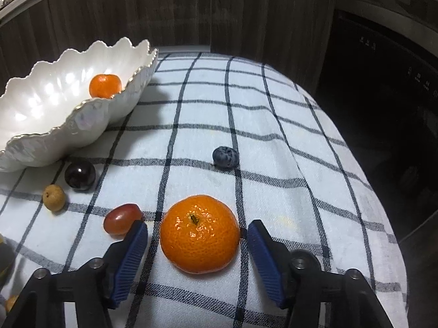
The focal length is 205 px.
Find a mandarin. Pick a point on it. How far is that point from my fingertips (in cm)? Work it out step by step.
Where the fingertips would meet: at (198, 224), depth ≈ 12.9 cm
Mandarin: at (199, 235), depth ≈ 9.9 cm
Forward = object depth - fingertip depth = 9.9 - 12.9 = -3.0 cm
Right of the fingertips ≈ 0.0 cm
Down from the fingertips ≈ -0.3 cm
Total distance = √(forward² + right² + down²) = √((-3.0)² + 0.0² + (-0.3)²) = 3.0 cm
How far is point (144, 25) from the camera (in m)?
0.536
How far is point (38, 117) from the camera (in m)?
0.240
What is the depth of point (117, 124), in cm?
22.3
